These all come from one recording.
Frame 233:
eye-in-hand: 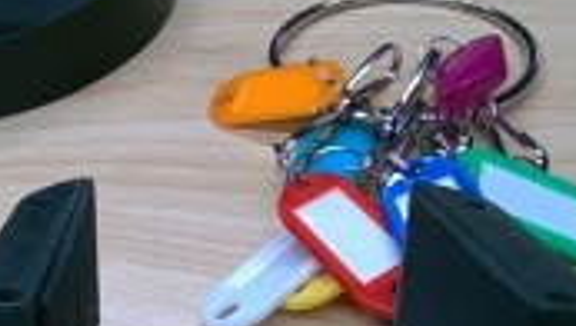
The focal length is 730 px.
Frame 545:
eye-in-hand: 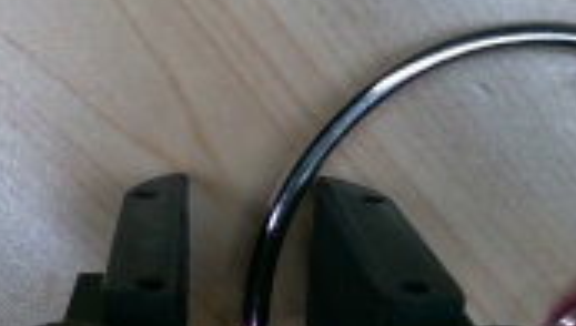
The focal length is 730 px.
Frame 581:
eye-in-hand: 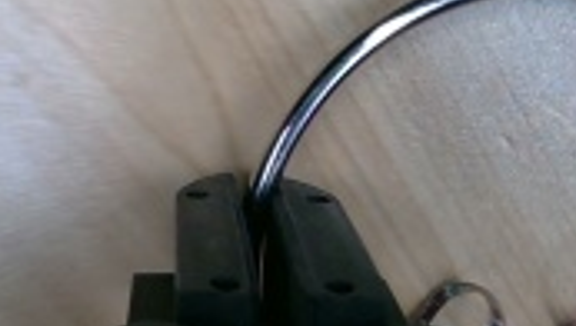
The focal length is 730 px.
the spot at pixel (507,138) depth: 11.4 centimeters
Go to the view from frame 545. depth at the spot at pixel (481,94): 11.1 centimeters
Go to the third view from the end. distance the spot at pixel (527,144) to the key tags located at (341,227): 6.2 centimeters
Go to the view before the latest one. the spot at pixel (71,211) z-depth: 10.4 centimeters
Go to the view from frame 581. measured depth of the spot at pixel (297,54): 10.5 centimeters
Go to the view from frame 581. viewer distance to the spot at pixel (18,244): 10.6 centimeters
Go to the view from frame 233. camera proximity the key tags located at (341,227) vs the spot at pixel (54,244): the spot at pixel (54,244)
